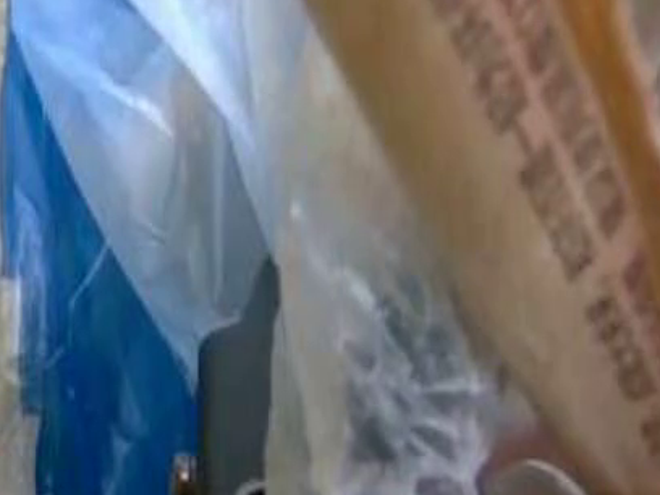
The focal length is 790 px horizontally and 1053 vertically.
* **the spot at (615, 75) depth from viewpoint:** 80mm
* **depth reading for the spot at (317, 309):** 91mm
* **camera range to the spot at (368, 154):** 89mm
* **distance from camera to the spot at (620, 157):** 83mm
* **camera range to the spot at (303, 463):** 94mm
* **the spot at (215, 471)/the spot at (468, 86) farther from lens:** the spot at (215, 471)
